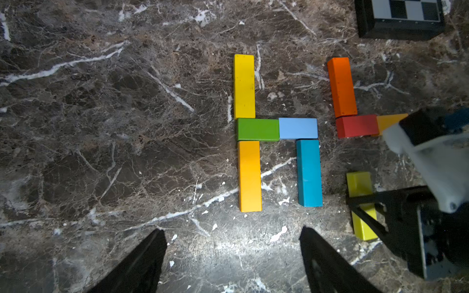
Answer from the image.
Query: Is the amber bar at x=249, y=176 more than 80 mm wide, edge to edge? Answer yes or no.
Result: No
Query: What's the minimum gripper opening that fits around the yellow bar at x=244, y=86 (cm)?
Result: 3.1 cm
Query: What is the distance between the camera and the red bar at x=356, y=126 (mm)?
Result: 256 mm
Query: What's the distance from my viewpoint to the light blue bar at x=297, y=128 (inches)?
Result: 9.6 in
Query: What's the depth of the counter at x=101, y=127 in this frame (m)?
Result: 0.224 m
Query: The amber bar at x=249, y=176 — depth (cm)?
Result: 22.7 cm
